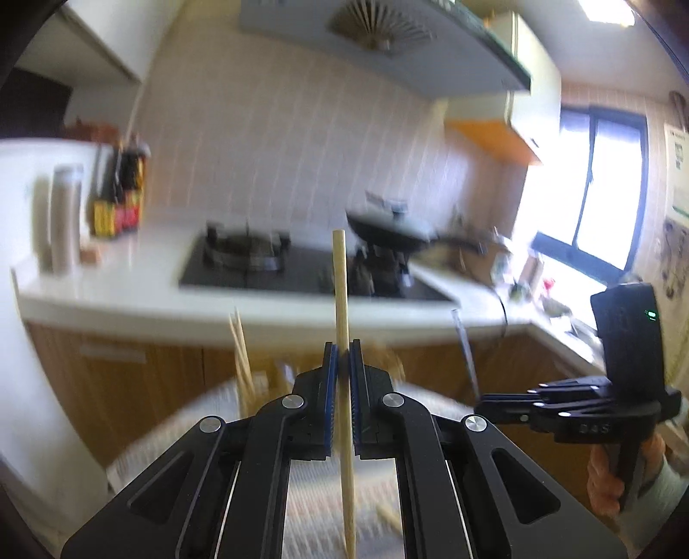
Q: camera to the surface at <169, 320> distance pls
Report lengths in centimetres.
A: 33
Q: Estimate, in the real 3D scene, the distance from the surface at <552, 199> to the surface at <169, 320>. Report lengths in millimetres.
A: 1858
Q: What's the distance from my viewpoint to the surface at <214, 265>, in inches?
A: 21
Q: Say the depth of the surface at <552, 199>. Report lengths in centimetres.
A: 119
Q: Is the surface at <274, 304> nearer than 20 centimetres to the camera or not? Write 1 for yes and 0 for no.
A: 0
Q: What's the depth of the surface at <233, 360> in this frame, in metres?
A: 0.41
